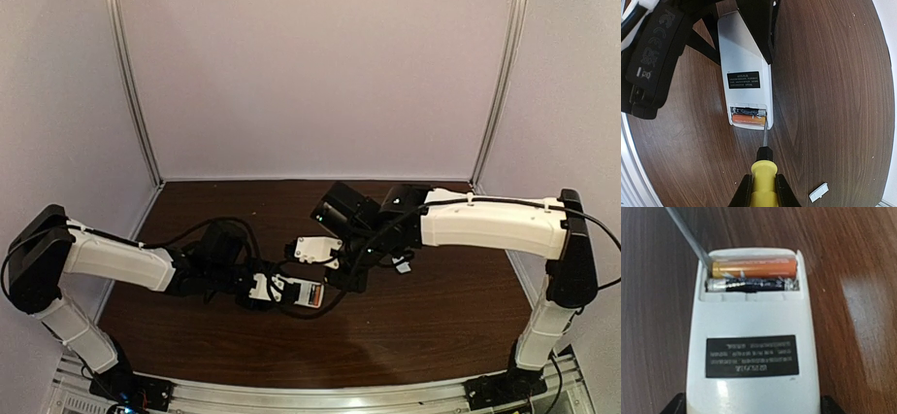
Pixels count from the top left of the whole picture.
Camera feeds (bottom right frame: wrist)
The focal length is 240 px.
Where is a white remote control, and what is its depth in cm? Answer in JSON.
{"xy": [752, 369], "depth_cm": 8.8}
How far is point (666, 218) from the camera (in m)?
0.297
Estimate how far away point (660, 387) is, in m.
0.244
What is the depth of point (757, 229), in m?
0.196
